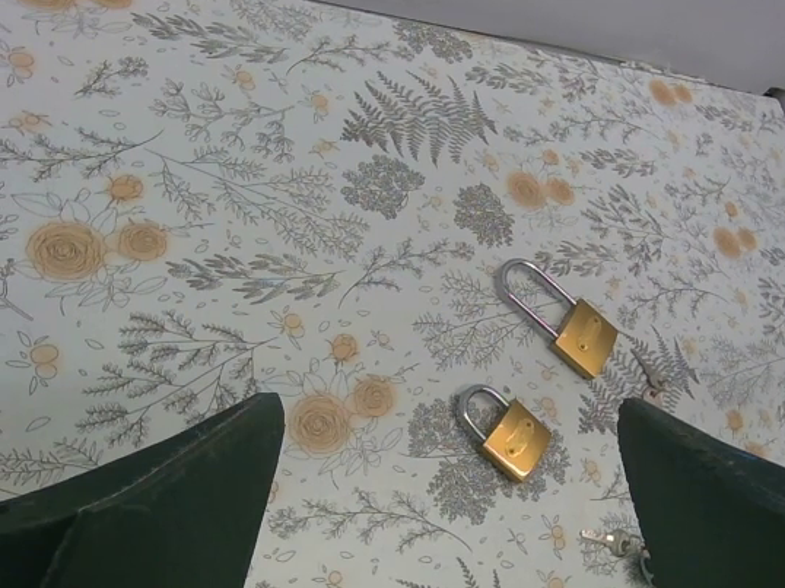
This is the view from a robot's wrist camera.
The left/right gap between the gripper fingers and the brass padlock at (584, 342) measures 0.11 metres to the right.
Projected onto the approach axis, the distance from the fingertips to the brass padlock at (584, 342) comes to 0.22 metres.
